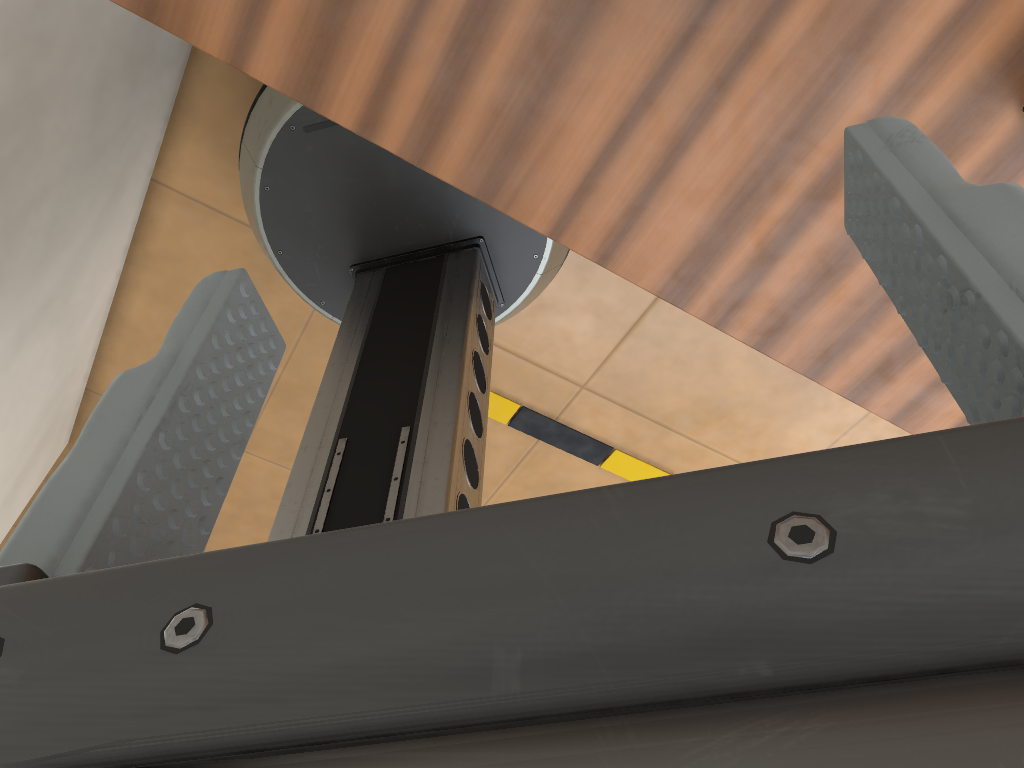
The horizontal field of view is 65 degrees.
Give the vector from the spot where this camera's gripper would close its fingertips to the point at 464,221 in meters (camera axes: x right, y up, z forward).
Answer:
(-0.080, 0.232, 1.114)

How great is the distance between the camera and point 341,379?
1.084m

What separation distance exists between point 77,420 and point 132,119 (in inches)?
38.15

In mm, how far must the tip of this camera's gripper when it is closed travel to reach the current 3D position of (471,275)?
1070

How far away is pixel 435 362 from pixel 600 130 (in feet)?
1.834

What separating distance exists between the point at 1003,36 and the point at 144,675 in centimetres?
59.6

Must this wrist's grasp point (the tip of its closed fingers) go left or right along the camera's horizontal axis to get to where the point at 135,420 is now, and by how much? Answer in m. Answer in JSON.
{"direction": "left", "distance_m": 0.061}

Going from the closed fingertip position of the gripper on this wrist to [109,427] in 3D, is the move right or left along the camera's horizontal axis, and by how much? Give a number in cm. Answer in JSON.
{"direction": "left", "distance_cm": 6.5}

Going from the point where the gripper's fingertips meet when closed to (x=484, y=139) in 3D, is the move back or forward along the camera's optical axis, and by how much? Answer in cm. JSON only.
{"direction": "forward", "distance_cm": 39.5}

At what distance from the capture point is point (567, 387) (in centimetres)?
179.9

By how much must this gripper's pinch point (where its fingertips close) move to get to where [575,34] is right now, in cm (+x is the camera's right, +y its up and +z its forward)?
(3.5, 19.4, 35.0)

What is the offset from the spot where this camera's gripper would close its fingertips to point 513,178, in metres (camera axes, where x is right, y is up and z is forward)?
(-0.004, 0.119, 0.412)

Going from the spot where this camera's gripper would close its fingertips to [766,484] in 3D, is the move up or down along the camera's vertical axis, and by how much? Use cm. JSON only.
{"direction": "down", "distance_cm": 3.4}

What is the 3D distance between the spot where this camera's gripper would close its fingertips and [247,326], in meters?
0.057

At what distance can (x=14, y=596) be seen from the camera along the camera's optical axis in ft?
0.250

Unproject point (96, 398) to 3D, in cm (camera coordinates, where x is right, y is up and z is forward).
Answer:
(-96.7, -3.4, 185.5)

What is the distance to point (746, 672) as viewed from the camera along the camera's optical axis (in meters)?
0.052

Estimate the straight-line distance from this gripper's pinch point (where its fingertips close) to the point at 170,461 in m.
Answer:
0.074

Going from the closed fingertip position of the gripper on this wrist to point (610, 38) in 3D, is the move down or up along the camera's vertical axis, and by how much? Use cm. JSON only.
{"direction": "up", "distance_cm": 19.2}

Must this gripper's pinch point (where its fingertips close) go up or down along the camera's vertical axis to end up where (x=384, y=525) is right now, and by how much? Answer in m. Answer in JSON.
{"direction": "down", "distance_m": 0.038}
